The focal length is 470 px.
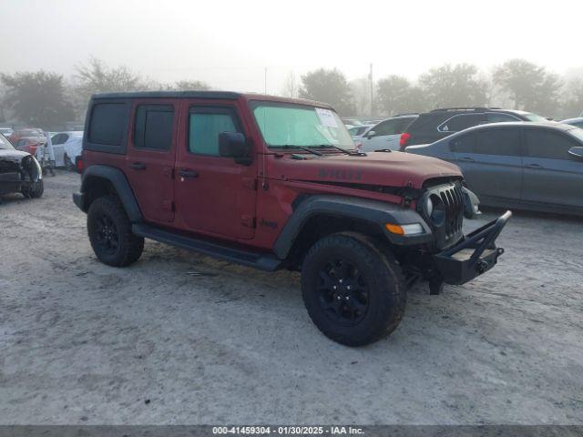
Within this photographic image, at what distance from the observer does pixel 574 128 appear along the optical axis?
7316mm

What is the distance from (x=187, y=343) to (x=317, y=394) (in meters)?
1.14

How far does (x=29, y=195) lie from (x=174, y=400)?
29.9 ft

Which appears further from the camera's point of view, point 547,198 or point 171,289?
point 547,198

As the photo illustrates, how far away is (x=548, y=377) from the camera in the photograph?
304 centimetres

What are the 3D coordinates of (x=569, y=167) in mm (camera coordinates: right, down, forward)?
(4045, -735, 6891)

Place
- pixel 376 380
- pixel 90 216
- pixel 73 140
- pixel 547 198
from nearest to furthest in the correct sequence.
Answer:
1. pixel 376 380
2. pixel 90 216
3. pixel 547 198
4. pixel 73 140

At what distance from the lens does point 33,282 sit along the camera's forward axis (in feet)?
16.0

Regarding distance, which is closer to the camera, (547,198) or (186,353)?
(186,353)

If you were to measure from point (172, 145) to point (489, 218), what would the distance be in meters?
2.96

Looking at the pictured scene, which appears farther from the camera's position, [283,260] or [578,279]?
[578,279]

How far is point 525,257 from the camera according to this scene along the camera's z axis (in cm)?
560

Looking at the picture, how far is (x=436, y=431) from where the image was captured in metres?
2.53

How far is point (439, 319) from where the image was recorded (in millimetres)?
3928

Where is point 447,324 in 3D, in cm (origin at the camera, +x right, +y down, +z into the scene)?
(126, 86, 383)

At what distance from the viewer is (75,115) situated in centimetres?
5103

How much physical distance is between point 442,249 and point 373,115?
5670 centimetres

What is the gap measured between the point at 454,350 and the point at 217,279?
2467 millimetres

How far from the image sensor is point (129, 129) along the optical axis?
499 centimetres

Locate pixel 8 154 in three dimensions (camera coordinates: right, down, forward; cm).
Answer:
(-569, -129, 954)

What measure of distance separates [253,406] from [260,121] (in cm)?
230

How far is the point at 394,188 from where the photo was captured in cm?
334

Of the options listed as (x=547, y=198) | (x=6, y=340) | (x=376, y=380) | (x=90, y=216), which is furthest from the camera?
(x=547, y=198)
